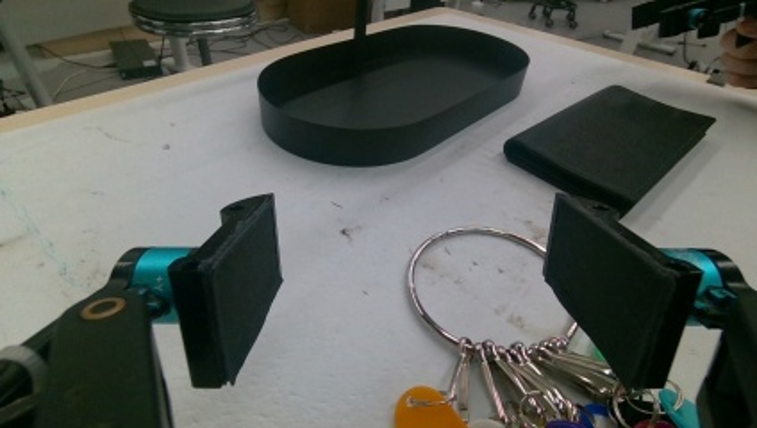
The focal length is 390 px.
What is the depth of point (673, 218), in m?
0.255
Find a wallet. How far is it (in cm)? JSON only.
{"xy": [602, 148], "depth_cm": 28.6}
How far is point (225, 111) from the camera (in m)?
0.324
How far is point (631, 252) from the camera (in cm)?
7.5
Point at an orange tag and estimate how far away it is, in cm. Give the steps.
Position in the image: (424, 411)
Opposite edges: (397, 407), (452, 407)
Size in pixels = 452 - 397 = 55 px
Real size ≈ 2.0 cm
Depth = focal length * real size / size in pixels = 390 * 2.0 / 55 = 14.2 cm
